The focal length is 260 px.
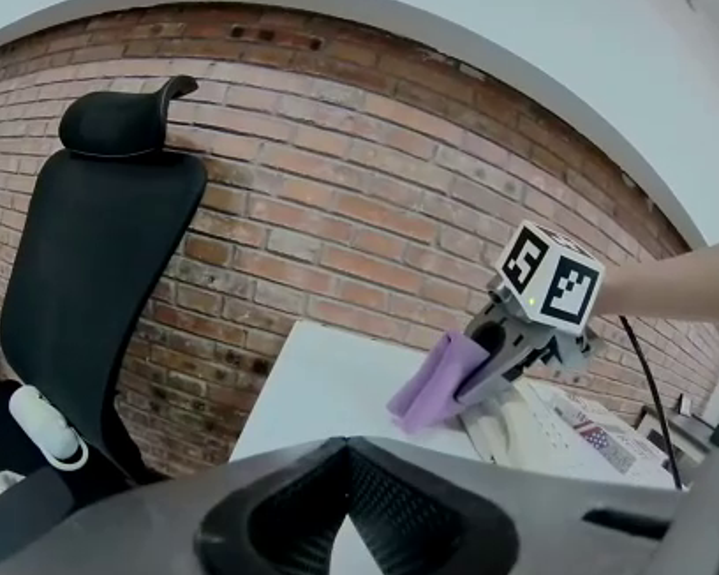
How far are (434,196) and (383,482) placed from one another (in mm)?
597

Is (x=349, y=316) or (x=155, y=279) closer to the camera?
(x=155, y=279)

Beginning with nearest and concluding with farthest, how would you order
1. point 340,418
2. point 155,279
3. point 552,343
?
point 552,343 < point 340,418 < point 155,279

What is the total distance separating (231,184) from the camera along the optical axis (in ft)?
1.74

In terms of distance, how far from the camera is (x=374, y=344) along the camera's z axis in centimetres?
58.7

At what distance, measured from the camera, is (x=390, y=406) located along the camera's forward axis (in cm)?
28.4

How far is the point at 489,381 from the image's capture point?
25.2cm

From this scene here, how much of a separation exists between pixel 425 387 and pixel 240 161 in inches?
22.34

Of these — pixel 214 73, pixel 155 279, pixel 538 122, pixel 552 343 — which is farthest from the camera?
pixel 538 122

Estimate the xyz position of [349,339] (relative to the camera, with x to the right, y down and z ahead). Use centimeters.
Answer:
(-2.1, 11.4, 57.2)

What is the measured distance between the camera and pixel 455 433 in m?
0.32

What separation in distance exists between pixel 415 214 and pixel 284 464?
0.57 metres

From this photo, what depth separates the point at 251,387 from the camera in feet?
1.98

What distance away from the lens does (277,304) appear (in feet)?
1.91

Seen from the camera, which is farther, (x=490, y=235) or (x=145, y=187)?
(x=490, y=235)

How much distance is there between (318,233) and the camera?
1.864ft

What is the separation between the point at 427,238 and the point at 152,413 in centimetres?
88.2

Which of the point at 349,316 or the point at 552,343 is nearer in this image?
the point at 552,343

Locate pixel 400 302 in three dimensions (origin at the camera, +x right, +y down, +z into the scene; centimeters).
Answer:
(9.6, 3.4, 61.2)

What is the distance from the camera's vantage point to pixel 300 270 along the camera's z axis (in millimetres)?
576

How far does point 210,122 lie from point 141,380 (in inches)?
26.98

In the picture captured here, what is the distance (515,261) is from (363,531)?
256 mm

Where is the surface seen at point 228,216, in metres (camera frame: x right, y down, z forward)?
(-0.287, -0.162, 0.540)
